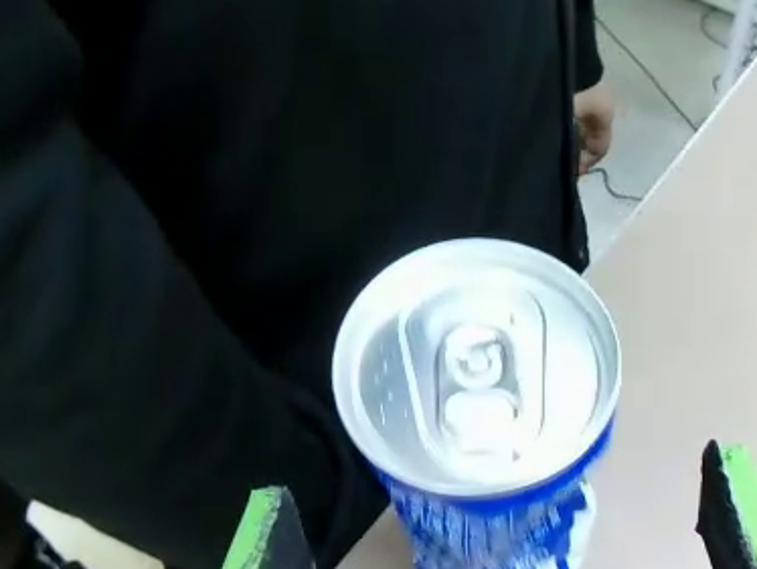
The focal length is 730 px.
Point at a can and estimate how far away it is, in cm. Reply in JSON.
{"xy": [474, 351], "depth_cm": 13.0}
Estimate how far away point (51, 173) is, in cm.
15.4
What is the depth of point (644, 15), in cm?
192.6
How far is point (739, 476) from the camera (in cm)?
12.3
